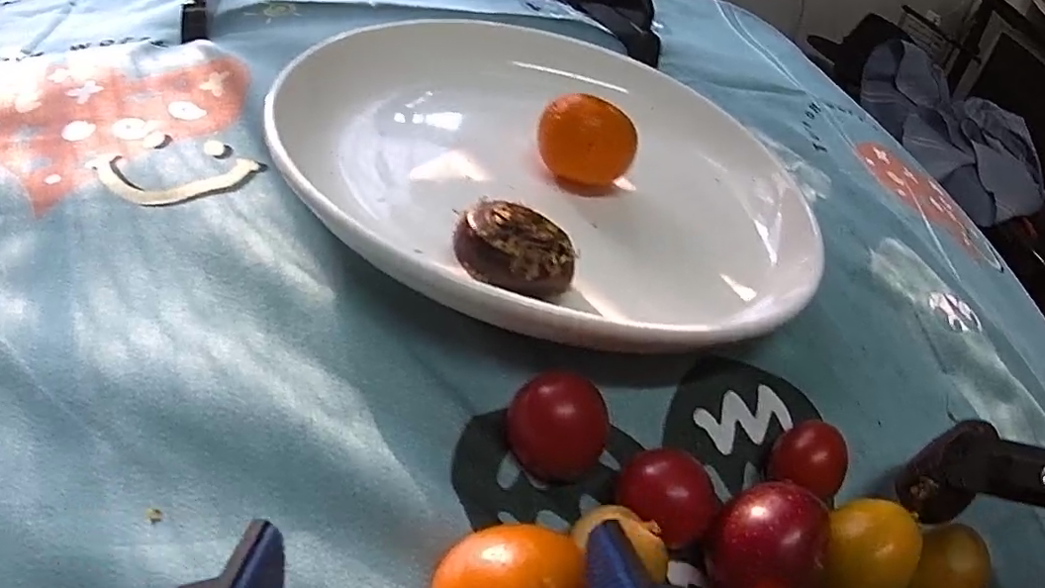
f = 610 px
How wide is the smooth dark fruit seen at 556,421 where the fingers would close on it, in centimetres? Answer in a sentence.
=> The span of the smooth dark fruit seen at 556,421 from edge to edge is 3.0cm.
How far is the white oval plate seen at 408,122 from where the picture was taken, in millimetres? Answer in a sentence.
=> The white oval plate seen at 408,122 has a depth from the camera of 279mm.
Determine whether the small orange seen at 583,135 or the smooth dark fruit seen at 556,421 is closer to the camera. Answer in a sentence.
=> Between the small orange seen at 583,135 and the smooth dark fruit seen at 556,421, the lens is nearest to the smooth dark fruit.
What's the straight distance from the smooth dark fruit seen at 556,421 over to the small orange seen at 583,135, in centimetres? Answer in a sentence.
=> The distance separating the smooth dark fruit seen at 556,421 and the small orange seen at 583,135 is roughly 14.4cm.
